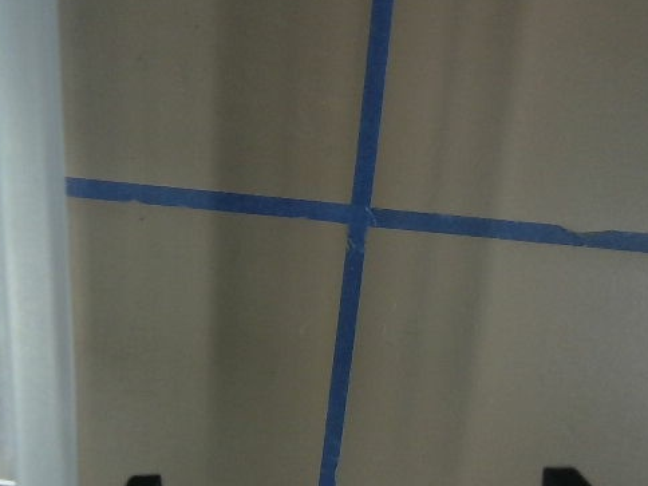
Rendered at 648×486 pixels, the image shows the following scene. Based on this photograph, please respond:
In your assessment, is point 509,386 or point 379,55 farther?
point 509,386

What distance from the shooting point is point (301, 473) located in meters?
0.35

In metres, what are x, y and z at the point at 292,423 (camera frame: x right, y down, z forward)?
(-0.018, 0.102, 0.347)

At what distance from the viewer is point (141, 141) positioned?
1.019 feet

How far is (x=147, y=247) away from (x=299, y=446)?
5.52 inches

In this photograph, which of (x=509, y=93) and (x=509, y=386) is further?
(x=509, y=386)

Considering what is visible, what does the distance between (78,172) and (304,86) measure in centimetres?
12.3

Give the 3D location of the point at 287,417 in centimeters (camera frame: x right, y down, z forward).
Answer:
(-2.1, 9.7, 34.6)

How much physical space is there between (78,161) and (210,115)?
72 millimetres

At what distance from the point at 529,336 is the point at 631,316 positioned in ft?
0.17

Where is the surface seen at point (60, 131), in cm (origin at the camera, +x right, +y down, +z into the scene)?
(-13.2, -5.6, 30.9)

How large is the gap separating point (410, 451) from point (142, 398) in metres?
0.15

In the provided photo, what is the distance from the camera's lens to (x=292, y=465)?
35.3 centimetres

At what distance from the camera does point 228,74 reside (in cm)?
30.4

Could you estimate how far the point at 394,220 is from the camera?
32.0 cm

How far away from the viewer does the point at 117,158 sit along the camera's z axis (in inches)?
12.31

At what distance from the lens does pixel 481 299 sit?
330 millimetres

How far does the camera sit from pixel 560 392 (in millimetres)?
342

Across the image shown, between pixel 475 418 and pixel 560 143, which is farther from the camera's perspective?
pixel 475 418

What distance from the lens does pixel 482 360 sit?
1.109 ft

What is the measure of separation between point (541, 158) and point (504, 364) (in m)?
0.11
